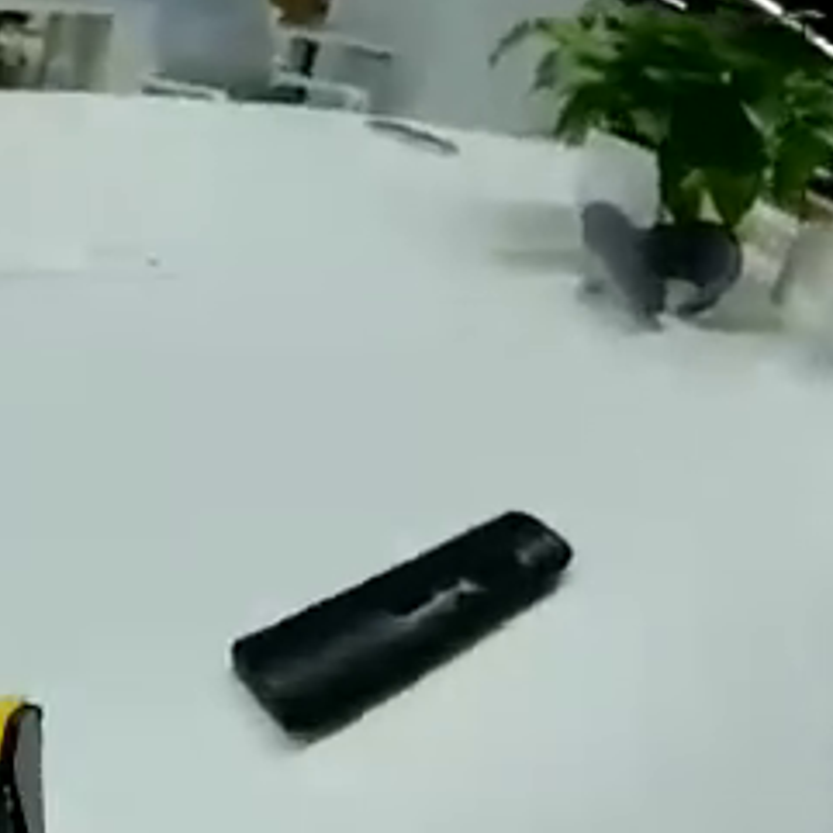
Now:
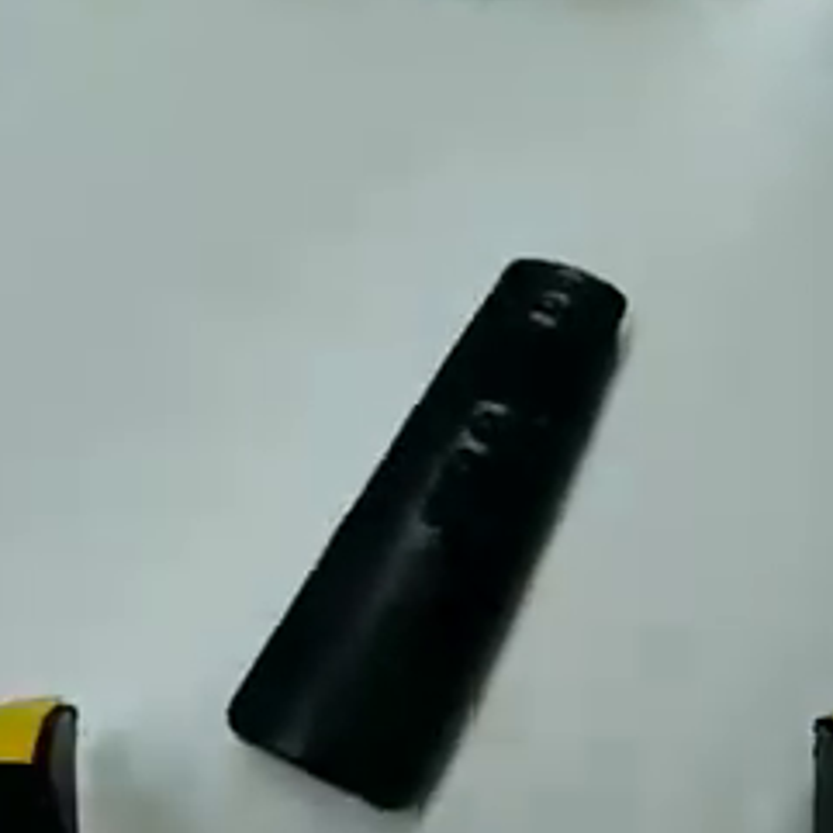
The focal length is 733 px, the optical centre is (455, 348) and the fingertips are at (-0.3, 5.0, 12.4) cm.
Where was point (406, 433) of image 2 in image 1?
[395, 571]
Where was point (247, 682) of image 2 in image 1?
[255, 634]
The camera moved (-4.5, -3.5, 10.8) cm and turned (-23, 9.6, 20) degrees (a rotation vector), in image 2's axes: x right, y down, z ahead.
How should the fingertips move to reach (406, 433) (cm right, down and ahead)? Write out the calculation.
In image 1: (395, 571)
Lens distortion: too large to triangulate
Depth ~ 18.0 cm
Right of the camera = (x - centre x) * depth / focal length = (406 - 455) * 18.0 / 733 = -1.2 cm
Down from the camera = (y - centre y) * depth / focal length = (433 - 348) * 18.0 / 733 = 2.1 cm
From the fingertips = (right, down, depth) - fingertips = (-1.2, 2.1, 18.0) - (-0.3, 5.0, 12.4) = (-0.9, -2.9, 5.6) cm
Between the fingers? no
